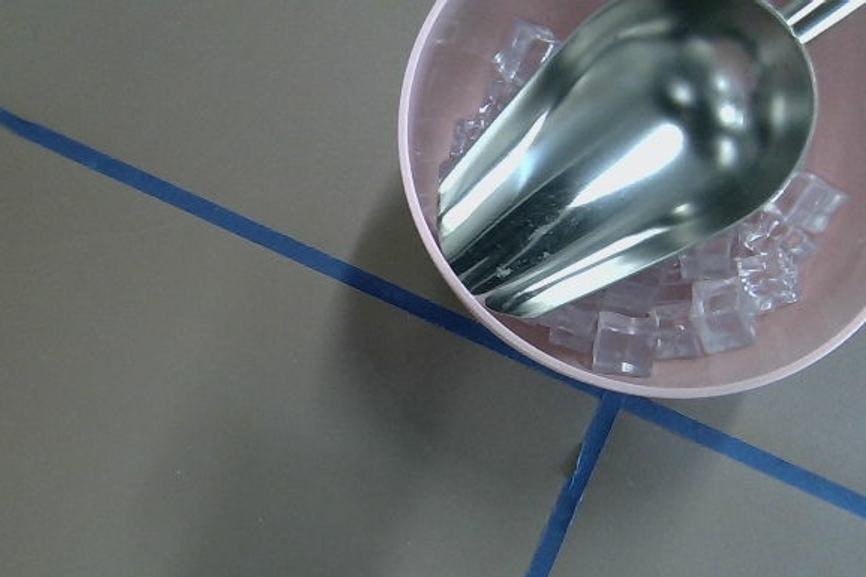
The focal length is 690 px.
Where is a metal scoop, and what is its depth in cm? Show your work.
Location: (667, 120)
Endpoints: (563, 48), (743, 216)
Size in pixels = √((743 − 563)² + (216 − 48)²) = 246 px
True size ≈ 9.6 cm
Depth = focal length × true size ÷ size in pixels = 690 × 9.6 ÷ 246 = 26.9 cm
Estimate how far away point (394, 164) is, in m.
0.357
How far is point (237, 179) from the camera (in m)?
0.356
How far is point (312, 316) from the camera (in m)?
0.348
